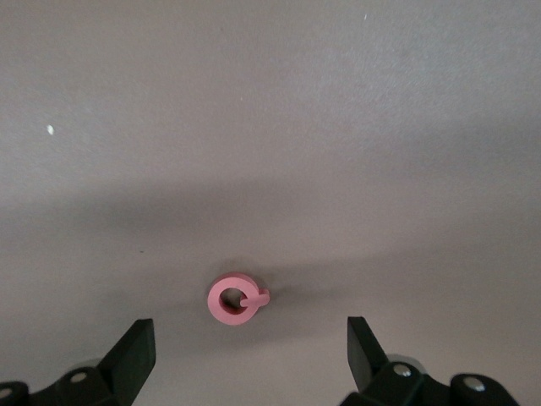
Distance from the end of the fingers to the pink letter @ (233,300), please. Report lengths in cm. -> 5.1
